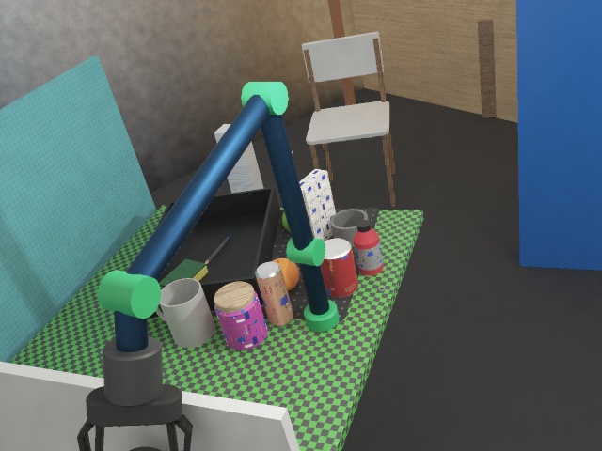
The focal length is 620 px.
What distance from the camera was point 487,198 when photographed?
3.265 m

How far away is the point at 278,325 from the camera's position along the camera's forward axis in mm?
1272

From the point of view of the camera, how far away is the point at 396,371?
2.371 meters

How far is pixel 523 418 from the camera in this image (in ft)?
6.828

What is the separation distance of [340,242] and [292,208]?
23.5 centimetres

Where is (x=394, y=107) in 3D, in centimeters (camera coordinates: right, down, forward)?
(69.1, -87.2, 454.7)

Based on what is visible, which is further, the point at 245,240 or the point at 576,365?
the point at 576,365

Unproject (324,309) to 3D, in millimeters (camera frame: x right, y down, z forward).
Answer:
(48, 168, 1227)

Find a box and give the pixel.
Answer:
(319, 203)

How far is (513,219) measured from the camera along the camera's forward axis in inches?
120.55

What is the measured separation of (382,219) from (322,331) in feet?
1.380

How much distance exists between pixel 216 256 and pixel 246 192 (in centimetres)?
21.0

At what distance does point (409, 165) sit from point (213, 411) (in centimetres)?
309.0

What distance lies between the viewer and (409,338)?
8.222ft

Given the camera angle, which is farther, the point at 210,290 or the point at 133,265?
the point at 210,290

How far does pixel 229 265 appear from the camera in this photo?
150.2 cm

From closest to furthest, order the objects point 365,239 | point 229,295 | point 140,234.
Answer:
1. point 229,295
2. point 365,239
3. point 140,234

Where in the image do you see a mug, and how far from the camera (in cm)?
(188,316), 123.9 cm

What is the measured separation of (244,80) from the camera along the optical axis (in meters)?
4.308
